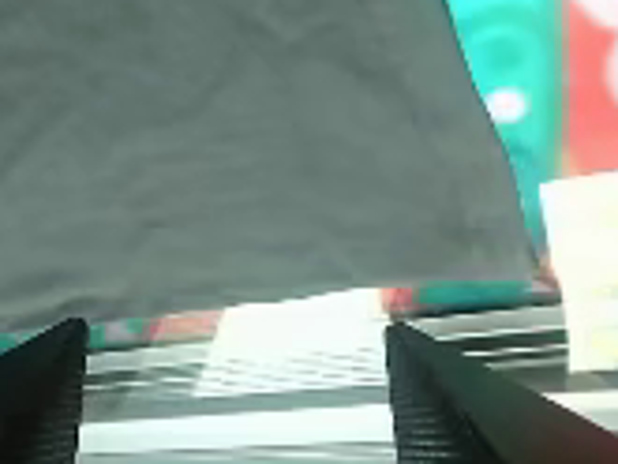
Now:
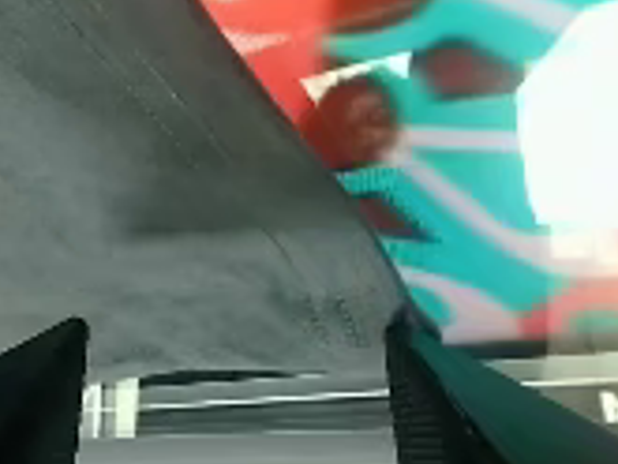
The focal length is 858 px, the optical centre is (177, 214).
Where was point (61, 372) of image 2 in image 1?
on the gripper
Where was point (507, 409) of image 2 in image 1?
on the gripper
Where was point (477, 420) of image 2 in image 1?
on the gripper
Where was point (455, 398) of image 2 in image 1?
on the gripper
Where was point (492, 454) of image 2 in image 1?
on the gripper
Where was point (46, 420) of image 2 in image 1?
on the gripper
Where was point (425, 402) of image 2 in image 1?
on the gripper
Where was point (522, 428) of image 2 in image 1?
on the gripper
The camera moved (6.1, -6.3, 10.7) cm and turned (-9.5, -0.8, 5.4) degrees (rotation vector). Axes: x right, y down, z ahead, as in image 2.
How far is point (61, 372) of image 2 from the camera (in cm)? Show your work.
Same point in image 1: it moves with the camera, so can't triangulate
Estimated depth ~ 15.1 cm
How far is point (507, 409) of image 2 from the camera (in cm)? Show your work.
Same point in image 1: it moves with the camera, so can't triangulate
Estimated depth ~ 12.5 cm
